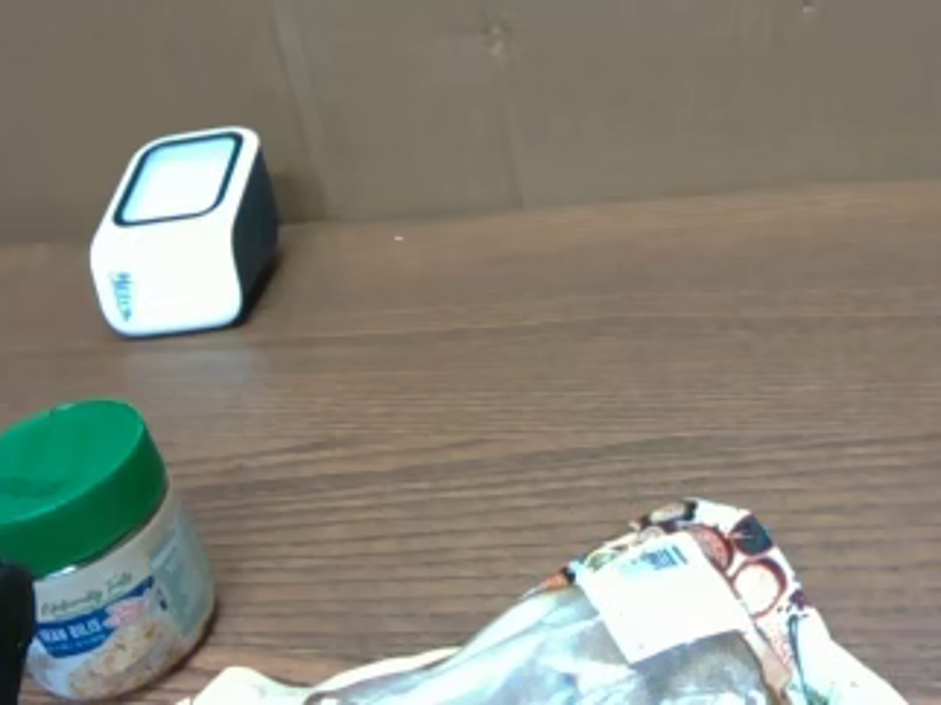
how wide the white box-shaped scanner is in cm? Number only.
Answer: 11.2
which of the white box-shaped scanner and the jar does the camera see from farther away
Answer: white box-shaped scanner
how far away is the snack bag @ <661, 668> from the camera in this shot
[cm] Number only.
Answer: 26.2
